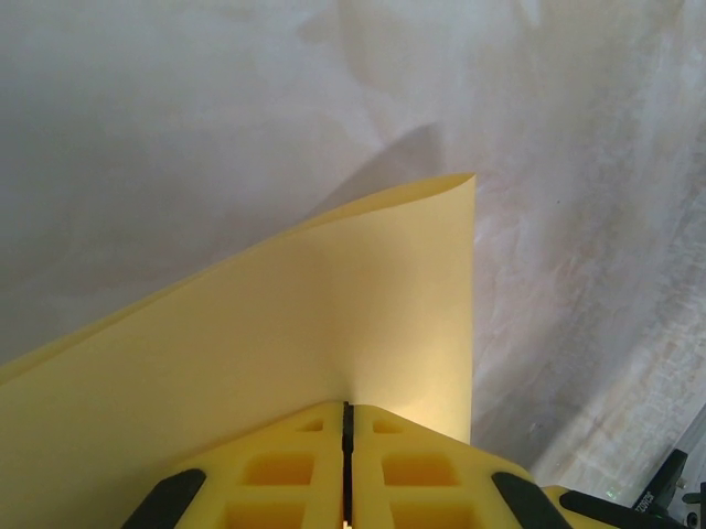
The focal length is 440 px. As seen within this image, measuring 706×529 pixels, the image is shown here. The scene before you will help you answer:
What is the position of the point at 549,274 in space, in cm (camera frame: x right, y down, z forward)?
(6.5, 0.2, 13.7)

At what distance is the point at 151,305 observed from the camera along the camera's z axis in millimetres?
61

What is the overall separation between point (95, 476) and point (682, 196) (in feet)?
0.807

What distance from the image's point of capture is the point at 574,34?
0.107m

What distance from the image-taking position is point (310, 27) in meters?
0.064

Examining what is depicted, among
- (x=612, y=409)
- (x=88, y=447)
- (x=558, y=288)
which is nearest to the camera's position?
(x=88, y=447)

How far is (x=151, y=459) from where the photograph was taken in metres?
0.067

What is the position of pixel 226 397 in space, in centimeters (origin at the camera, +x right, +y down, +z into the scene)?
(-2.0, 2.2, 7.2)

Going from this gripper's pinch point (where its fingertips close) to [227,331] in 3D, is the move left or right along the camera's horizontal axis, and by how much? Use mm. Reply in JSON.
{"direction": "left", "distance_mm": 20}

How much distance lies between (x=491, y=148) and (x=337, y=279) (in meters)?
0.050

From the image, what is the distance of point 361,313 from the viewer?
0.282 ft

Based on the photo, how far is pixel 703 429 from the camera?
0.476 metres

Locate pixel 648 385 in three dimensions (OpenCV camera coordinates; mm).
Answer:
(189, 73, 269)

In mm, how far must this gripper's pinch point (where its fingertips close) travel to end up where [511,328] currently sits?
64

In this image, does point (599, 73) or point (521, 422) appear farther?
point (521, 422)

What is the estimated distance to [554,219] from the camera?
0.129 m

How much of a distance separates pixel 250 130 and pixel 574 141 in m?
0.100

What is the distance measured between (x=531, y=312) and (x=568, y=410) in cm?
8.1

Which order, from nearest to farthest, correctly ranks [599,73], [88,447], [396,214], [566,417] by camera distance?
[88,447]
[396,214]
[599,73]
[566,417]

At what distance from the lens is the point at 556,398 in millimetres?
174

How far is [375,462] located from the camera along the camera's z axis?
0.066 metres

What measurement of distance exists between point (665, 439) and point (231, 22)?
18.19 inches

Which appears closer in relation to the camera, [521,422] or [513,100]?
[513,100]

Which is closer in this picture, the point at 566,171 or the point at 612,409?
the point at 566,171

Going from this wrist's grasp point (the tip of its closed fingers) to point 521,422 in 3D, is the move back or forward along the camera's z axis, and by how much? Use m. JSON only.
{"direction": "forward", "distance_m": 0.065}

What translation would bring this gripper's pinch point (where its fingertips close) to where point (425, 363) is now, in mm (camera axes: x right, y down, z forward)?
(18, -11, 11)
